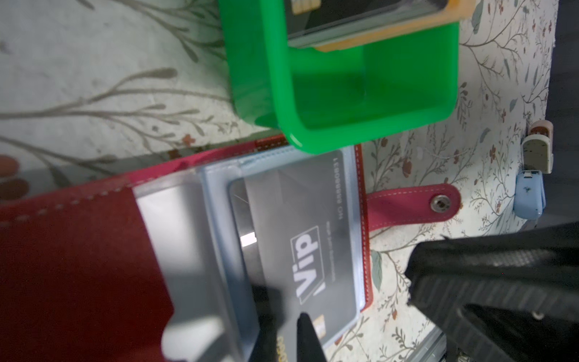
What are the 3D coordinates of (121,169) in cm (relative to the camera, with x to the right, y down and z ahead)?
(-4.9, -0.3, 7.1)

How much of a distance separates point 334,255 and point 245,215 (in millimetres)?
51

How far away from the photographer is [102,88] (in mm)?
67

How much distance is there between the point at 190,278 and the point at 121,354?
2.6cm

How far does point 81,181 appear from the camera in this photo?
6.5cm

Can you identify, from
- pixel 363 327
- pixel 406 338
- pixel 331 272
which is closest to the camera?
pixel 331 272

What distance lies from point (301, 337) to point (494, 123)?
30.2cm

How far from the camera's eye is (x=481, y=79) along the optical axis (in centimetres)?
23.1

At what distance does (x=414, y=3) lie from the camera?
73 mm

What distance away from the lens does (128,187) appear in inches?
2.63

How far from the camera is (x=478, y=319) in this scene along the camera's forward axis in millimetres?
83

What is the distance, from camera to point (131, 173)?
0.219ft

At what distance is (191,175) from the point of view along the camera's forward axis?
0.078m

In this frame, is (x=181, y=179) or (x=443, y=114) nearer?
(x=181, y=179)

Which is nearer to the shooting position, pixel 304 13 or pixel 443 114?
pixel 304 13

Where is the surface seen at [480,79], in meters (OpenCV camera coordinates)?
(0.176, -0.087, 0.230)

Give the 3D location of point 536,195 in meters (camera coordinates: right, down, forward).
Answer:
(0.331, 0.018, 0.329)

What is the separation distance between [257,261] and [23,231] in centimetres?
6.3

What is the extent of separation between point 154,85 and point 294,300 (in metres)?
0.090

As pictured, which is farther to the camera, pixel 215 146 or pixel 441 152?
pixel 441 152

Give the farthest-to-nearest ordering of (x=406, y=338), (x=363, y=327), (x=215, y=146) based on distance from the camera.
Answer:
(x=406, y=338)
(x=363, y=327)
(x=215, y=146)

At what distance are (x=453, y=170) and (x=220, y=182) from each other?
0.702 feet

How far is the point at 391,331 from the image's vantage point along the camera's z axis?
17.6 centimetres
